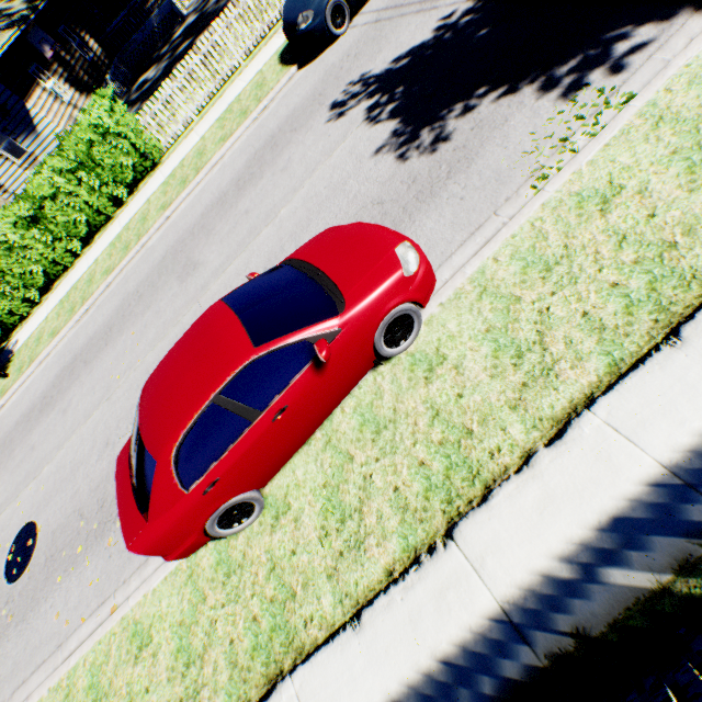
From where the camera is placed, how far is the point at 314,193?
7008 mm

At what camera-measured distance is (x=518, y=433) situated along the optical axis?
135 inches

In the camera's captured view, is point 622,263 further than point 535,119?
No

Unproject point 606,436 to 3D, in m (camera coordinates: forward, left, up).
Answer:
(3.10, -2.25, -0.75)

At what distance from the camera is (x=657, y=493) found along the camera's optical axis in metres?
2.79

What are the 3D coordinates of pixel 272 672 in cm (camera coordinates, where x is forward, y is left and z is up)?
(373, 83, -342)

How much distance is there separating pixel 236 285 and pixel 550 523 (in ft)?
21.0

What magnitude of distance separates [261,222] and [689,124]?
6.76 meters

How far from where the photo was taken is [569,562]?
289 centimetres

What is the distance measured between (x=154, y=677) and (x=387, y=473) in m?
4.02

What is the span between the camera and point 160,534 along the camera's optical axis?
152 inches

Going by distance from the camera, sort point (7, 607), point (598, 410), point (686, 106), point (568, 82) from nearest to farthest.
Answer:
point (598, 410), point (686, 106), point (568, 82), point (7, 607)

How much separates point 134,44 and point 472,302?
29288 millimetres

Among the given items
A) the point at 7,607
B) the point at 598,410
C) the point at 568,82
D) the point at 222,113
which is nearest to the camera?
the point at 598,410

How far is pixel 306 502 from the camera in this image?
4.30m

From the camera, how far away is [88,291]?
36.1 ft

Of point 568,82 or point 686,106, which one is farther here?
point 568,82

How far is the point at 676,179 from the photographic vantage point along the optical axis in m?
3.62

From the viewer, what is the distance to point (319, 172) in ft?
23.6

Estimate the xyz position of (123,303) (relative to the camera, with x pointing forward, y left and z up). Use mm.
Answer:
(9578, 6211, 1302)

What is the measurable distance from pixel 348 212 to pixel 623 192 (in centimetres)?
394

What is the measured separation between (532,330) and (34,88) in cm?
2333

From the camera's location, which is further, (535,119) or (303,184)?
(303,184)
